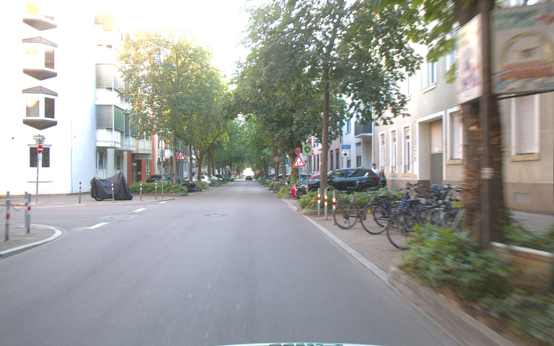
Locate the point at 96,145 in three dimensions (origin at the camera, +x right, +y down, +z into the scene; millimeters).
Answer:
(-13506, -1707, 34000)

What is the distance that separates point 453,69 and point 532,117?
10191mm

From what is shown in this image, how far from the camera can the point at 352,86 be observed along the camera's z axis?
14.7 metres

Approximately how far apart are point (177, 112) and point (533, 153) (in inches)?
897

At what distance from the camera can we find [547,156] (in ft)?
44.4

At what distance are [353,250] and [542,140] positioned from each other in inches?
318

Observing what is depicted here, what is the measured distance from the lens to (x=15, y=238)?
1101 cm

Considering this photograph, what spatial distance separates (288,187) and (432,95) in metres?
10.8

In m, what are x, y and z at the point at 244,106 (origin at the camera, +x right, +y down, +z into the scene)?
(-2.37, -3.90, 29.98)

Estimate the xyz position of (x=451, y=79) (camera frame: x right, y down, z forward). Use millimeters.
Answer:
(2243, -1139, 6136)

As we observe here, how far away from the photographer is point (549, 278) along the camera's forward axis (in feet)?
13.9

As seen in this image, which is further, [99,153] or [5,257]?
[99,153]

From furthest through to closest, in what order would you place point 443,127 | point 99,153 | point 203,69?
point 99,153 → point 203,69 → point 443,127

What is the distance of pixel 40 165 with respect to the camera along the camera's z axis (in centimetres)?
2794

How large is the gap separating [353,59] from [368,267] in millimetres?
8356

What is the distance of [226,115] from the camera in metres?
30.0

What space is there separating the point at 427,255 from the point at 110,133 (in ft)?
107

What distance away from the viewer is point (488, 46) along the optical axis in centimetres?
497

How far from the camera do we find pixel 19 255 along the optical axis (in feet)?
29.9

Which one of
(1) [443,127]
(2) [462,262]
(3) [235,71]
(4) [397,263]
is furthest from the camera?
(1) [443,127]

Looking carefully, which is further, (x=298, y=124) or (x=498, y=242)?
(x=298, y=124)

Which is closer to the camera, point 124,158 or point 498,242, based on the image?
point 498,242

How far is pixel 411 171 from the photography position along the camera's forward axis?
24.9 meters
